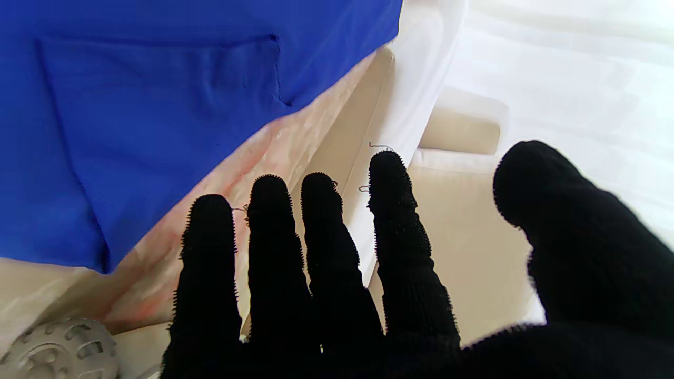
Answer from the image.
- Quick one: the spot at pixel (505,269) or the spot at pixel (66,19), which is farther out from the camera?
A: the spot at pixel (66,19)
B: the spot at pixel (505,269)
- B
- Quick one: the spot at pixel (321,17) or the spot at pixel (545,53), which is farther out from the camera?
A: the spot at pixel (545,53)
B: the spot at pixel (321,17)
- A
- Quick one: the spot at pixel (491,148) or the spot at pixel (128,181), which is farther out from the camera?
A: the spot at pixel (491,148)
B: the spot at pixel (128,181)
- A
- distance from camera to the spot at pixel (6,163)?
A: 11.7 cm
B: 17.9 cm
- A
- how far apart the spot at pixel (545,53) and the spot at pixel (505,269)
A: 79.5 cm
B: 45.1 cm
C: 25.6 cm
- B
